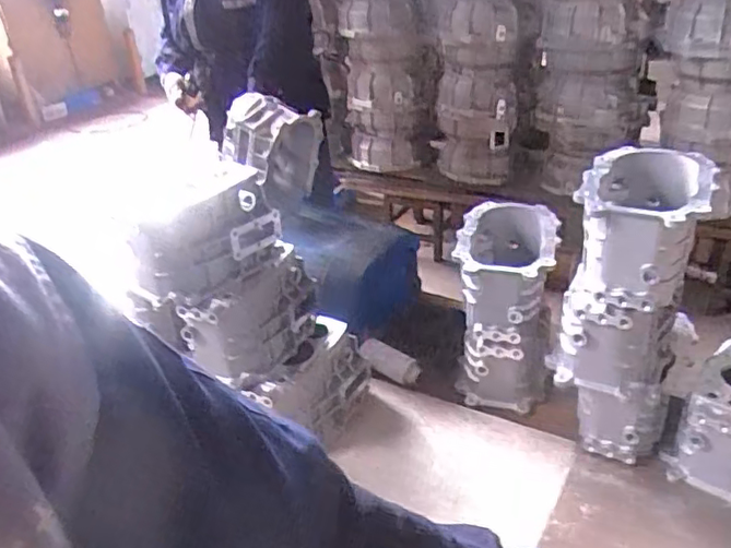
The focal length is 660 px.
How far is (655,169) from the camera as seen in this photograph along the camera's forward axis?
1049 millimetres

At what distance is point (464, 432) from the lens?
124.8 centimetres

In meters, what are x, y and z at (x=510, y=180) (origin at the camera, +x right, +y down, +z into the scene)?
(0.563, -0.362, 2.575)

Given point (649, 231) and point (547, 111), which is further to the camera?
point (547, 111)

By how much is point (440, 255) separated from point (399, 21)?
2.997 ft

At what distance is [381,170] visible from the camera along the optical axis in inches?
104.98

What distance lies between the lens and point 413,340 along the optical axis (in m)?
1.49

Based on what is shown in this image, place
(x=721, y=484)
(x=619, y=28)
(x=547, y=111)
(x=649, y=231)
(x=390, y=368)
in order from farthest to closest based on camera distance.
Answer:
1. (x=547, y=111)
2. (x=619, y=28)
3. (x=390, y=368)
4. (x=721, y=484)
5. (x=649, y=231)

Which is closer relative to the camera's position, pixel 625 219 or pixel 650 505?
pixel 625 219

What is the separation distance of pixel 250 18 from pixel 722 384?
124.2 centimetres

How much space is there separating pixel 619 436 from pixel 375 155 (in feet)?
5.65

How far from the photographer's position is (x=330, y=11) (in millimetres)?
2423

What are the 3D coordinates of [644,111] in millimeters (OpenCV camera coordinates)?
(892, -520, 2127)

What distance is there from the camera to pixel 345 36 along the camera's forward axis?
243.3 cm

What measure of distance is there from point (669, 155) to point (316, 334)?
689mm

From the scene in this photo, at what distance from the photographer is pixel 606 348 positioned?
1037 mm

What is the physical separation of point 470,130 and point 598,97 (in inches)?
18.42

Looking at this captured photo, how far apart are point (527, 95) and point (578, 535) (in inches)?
65.96

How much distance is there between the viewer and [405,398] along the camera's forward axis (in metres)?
1.33

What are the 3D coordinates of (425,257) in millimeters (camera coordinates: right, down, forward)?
(249, -70, 2759)

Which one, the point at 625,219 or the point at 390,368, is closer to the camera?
the point at 625,219

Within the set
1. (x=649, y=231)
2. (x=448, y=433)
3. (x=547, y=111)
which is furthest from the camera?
(x=547, y=111)

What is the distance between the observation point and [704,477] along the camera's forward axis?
1.06 meters
